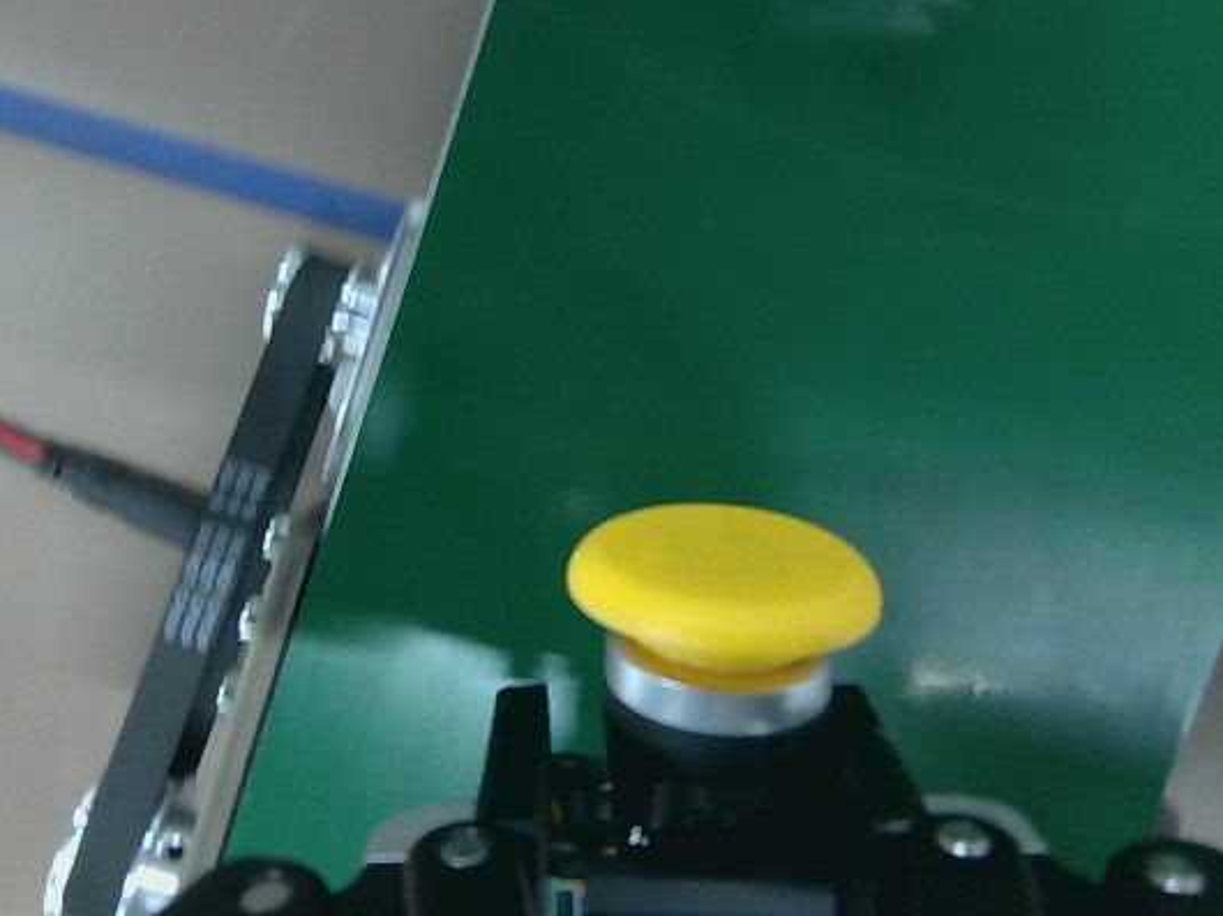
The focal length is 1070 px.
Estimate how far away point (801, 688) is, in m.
0.118
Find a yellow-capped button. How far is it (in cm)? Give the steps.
Pixel: (730, 591)
Opposite edges: (569, 584), (880, 608)
Span in pixels = √((880 − 569)² + (608 − 584)²) = 312 px
Actual span ≈ 3.5 cm
Depth = focal length × actual span / span in pixels = 1070 × 3.5 / 312 = 12.0 cm
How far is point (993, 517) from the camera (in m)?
0.179
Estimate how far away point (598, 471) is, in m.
0.178
